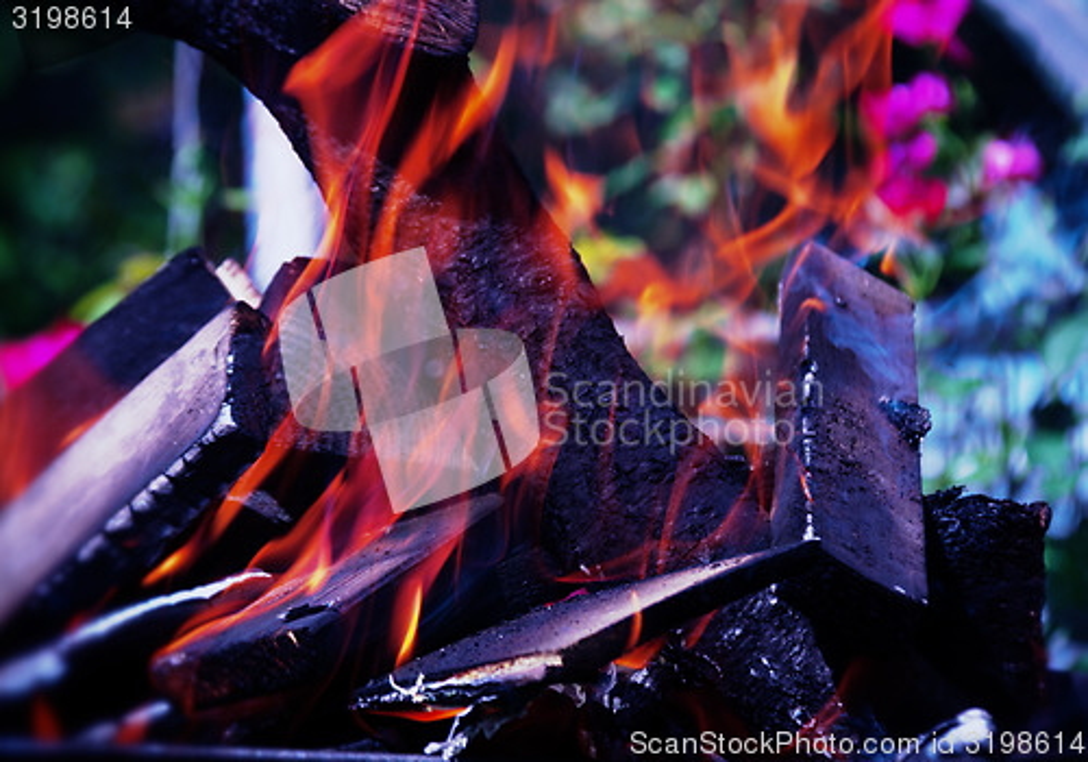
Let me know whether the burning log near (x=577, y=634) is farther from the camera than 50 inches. no
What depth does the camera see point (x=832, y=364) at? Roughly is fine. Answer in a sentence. Point (x=832, y=364) has a depth from the camera of 26 inches.
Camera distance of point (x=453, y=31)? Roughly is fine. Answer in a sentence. The depth of point (x=453, y=31) is 24 inches.
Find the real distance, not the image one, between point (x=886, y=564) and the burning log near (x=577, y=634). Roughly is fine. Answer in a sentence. Between point (x=886, y=564) and the burning log near (x=577, y=634), the distance is 6 inches.
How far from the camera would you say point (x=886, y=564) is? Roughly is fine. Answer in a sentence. Measured from the camera, point (x=886, y=564) is 23 inches away.
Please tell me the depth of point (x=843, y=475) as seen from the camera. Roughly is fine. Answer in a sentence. The depth of point (x=843, y=475) is 24 inches.
